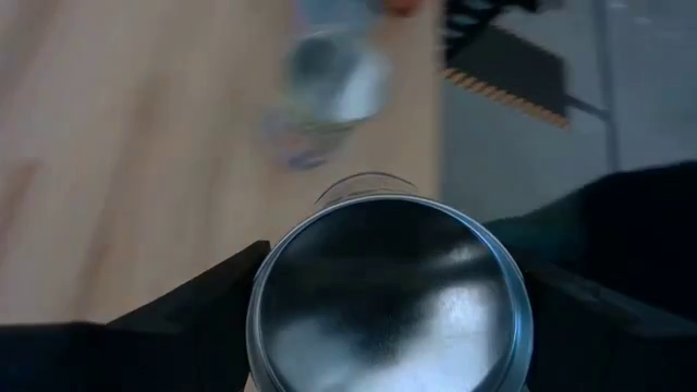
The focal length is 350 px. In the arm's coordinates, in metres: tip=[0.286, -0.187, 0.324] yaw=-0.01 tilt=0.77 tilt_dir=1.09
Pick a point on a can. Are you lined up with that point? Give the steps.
Can: pixel (388, 289)
Spot straight below the gripper: (383, 261)
Gap right in the image ≈ -0.008 m
Gap up in the image ≈ -0.010 m
Image right, in the arm's axes = (cos(yaw), sin(yaw)) = (cos(-0.01), sin(-0.01)) = (1.000, -0.010)
Image up, in the arm's axes = (-sin(yaw), cos(yaw)) = (0.010, 1.000)
Move = gap right × image right + gap up × image up = -0.008 × (1.000, -0.010) + (-0.010) × (0.010, 1.000) = (-0.008, -0.010) m
New position = tip + move = (0.286, -0.187) + (-0.008, -0.010) = (0.278, -0.197) m
Length of the move = √((-0.008)² + (-0.010)²) = 0.013 m
Lined up (within 0.02 m)? 0.013 < 0.02, so yes
